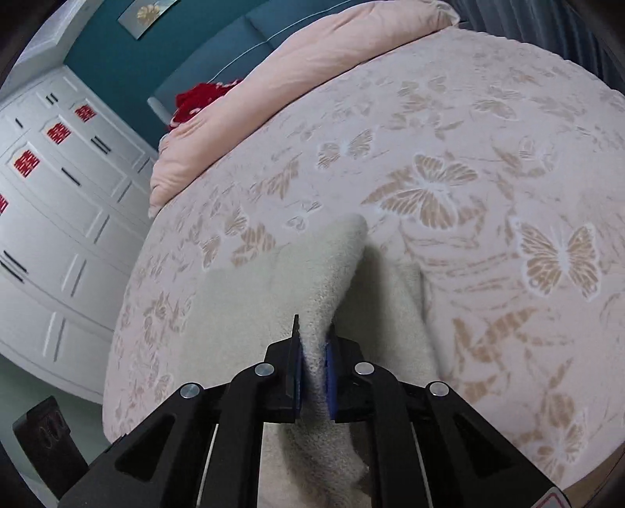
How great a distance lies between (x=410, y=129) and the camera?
13.26 inches

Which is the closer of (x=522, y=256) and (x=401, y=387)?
(x=401, y=387)

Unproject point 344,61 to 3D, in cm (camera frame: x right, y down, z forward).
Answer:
(11.9, -78.6, 70.1)

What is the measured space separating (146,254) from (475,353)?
99.9cm

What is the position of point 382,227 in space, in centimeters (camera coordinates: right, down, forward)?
(7.8, -4.1, 26.8)

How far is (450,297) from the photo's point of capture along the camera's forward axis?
7.32 inches

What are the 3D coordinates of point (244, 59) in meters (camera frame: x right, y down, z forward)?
(-0.469, -1.360, 1.143)

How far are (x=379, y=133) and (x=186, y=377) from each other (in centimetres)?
51.7

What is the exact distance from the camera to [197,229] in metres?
0.579

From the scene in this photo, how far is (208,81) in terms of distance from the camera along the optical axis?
1.233 metres

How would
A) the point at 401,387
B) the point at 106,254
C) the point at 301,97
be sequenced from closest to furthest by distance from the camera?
the point at 401,387 < the point at 301,97 < the point at 106,254

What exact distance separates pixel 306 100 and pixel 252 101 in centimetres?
21.1

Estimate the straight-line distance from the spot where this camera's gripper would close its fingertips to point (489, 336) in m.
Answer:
0.142

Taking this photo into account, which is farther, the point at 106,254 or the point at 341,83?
the point at 106,254

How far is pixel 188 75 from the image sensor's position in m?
1.180

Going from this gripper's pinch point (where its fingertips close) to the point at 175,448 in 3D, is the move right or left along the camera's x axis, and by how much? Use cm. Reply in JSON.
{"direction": "left", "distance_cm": 3.7}

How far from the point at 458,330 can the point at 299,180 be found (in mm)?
356

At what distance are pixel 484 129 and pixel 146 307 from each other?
2.724 feet

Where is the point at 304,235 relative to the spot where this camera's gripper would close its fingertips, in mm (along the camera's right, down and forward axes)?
(-15, -74, 202)

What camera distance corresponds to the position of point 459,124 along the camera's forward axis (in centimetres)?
28.6

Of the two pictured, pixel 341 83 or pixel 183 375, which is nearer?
pixel 183 375

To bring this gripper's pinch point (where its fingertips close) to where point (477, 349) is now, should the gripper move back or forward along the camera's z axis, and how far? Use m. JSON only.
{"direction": "forward", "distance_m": 0.021}

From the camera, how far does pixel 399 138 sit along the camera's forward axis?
339mm

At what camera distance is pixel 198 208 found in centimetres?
66.1

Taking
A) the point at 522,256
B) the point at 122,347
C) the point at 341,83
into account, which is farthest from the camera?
the point at 341,83

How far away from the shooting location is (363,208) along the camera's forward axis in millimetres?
299

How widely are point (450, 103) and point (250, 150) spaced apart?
0.581 m
